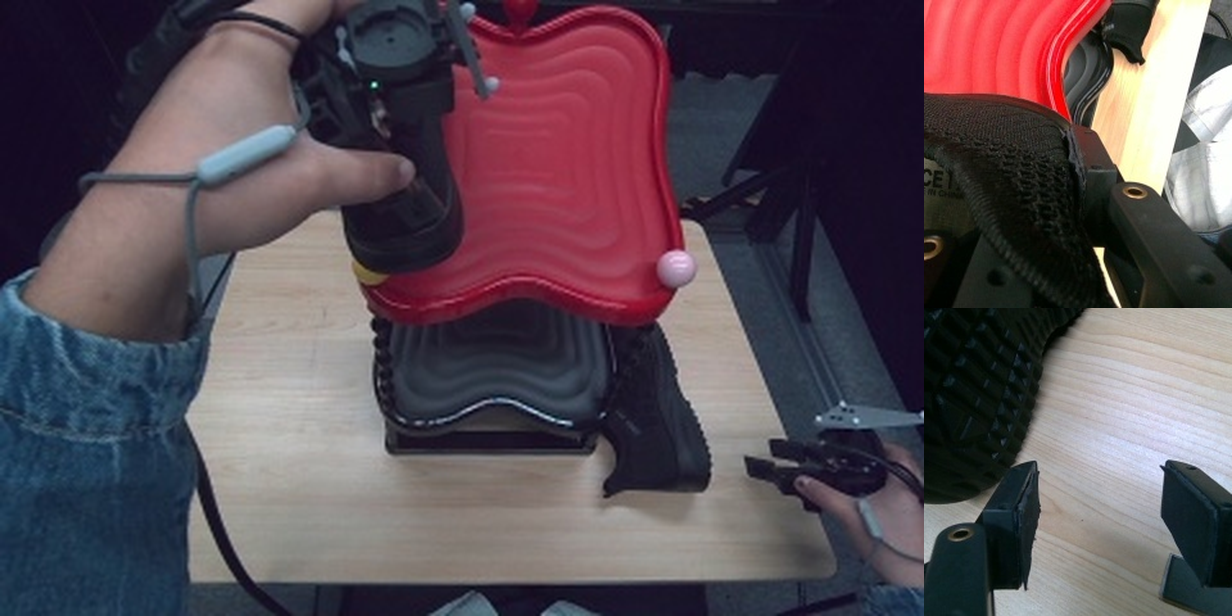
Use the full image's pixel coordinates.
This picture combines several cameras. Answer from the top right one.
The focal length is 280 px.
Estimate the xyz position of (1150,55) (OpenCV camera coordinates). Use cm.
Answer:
(13.2, -18.2, 53.6)

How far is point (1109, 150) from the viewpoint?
53.2 centimetres

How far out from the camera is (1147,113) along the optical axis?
530mm

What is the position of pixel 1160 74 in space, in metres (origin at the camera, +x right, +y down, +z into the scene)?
(0.149, -0.147, 0.532)

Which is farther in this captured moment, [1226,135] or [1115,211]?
[1226,135]

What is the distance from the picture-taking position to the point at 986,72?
22.3 centimetres

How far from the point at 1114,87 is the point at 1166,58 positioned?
10.5 cm

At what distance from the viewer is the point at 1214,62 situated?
23.14 inches

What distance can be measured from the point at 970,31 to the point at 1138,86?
380 mm

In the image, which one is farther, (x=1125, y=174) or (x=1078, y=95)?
(x=1125, y=174)

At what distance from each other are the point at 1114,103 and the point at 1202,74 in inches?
7.64

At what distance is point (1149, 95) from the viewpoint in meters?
0.532

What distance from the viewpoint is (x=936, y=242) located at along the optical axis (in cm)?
6.3

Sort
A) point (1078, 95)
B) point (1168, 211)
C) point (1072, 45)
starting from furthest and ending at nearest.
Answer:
1. point (1078, 95)
2. point (1072, 45)
3. point (1168, 211)

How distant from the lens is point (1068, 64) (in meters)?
0.437

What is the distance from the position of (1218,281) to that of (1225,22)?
1.563m

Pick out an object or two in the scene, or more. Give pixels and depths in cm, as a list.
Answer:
- red tray (929, 44): 20.1 cm

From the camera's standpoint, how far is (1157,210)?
7.5 centimetres
